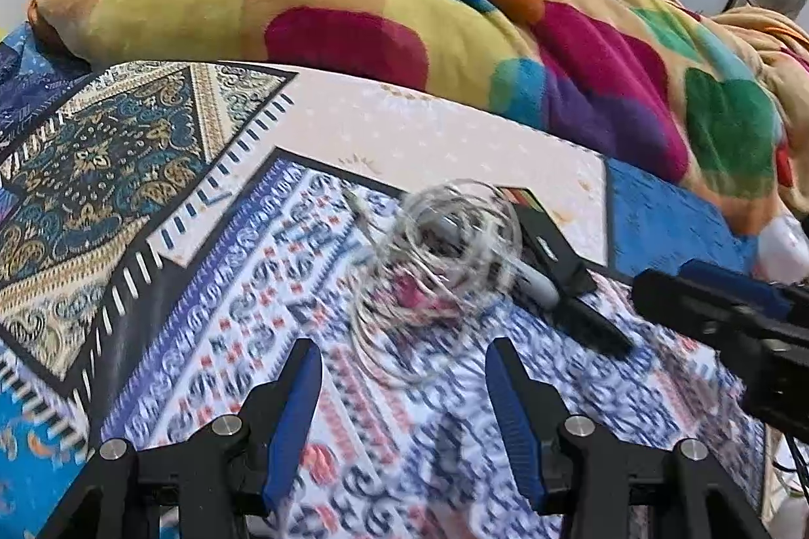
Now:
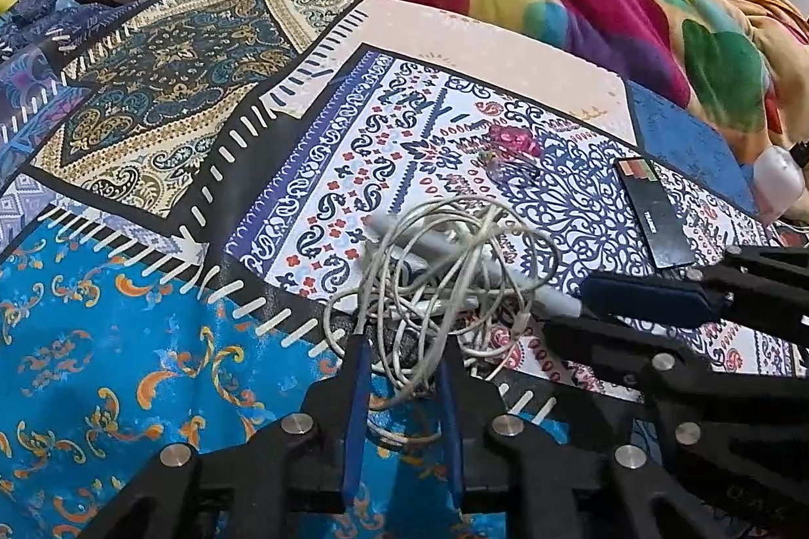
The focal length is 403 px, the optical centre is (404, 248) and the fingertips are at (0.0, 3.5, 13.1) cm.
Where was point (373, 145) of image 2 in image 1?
[255, 307]
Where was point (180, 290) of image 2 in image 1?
[75, 459]
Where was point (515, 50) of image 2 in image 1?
[464, 138]
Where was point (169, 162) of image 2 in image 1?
[68, 312]
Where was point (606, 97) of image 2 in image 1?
[578, 194]
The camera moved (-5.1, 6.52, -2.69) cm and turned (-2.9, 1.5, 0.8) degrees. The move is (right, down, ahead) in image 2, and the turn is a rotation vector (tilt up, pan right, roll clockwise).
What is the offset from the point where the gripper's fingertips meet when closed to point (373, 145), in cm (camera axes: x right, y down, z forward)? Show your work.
Same point in image 1: (255, 307)
Lens distortion: small
With the camera's turn undone = (255, 307) rotated by (2.9, -1.5, -0.8) degrees = (245, 289)
Parallax in y = 289 − 145 = 144 px
Pixels from centre = 289 − 248 = 41 px
Depth = (focal length × move down − pixels from centre × move ahead) / parallax = (403 × 6.52 − 41 × (-2.69)) / 144 = (2627.56 − (-110.29)) / 144 = 2737.85 / 144 = 19.0 cm
Right of the camera = (x − centre x) × depth / focal length = (373 − 404) × 19.0 / 403 = -1.5 cm
Down from the camera = (y − centre y) × depth / focal length = (145 − 248) × 19.0 / 403 = -4.9 cm
From the fingertips = (right, down, depth) − fingertips = (-1.5, -4.9, 19.0) − (0.0, 3.5, 13.1) = (-1.5, -8.4, 5.9) cm
Between the fingers? no
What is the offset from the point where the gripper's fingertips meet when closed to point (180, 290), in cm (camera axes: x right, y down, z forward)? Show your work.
Same point in image 1: (75, 459)
Lens distortion: too large to triangulate
Estimated depth ≈ 12.9 cm
Right of the camera ≈ -8.1 cm
Down from the camera ≈ 1.5 cm
From the fingertips = (right, down, depth) − fingertips = (-8.1, 1.5, 12.9) − (0.0, 3.5, 13.1) = (-8.1, -2.0, -0.2) cm
Between the fingers? no
